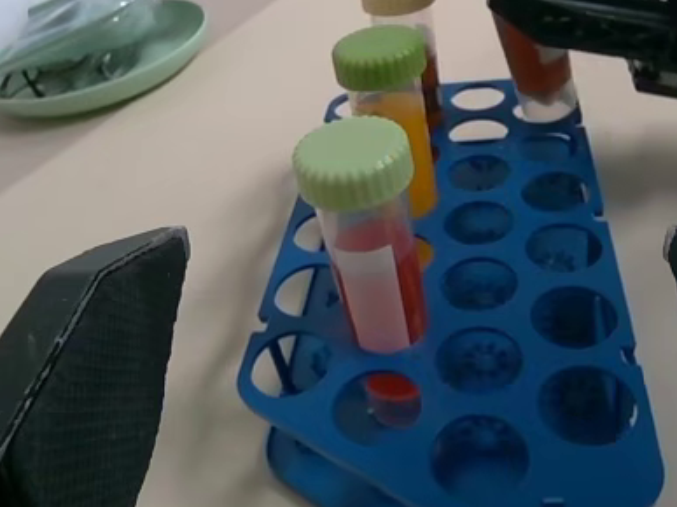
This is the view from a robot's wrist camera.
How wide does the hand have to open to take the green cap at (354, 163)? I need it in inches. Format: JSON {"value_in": 1.3}
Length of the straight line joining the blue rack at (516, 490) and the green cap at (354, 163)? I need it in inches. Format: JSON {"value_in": 3.8}
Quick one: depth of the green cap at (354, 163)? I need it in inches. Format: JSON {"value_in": 7.5}
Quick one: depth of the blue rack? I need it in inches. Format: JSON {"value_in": 7.1}
